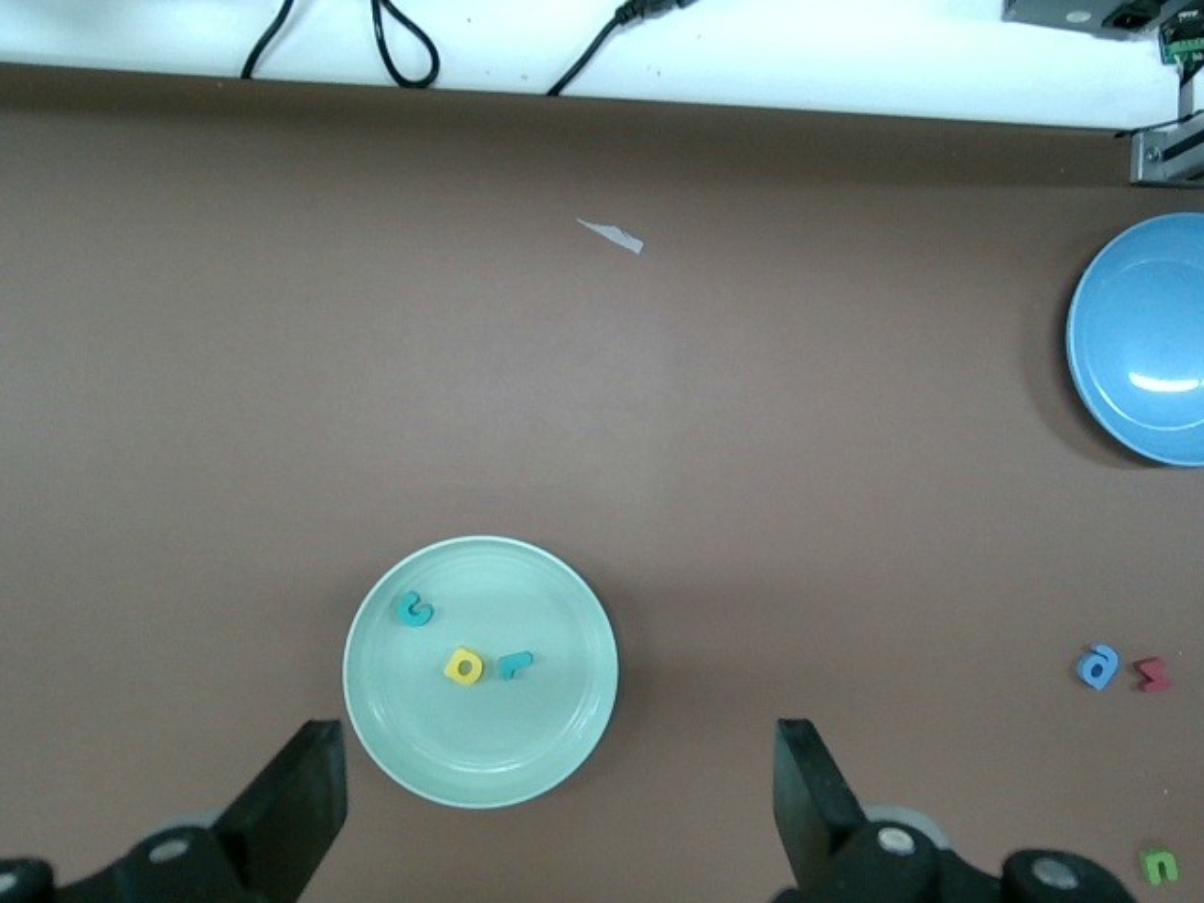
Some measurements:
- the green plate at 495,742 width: 196 millimetres
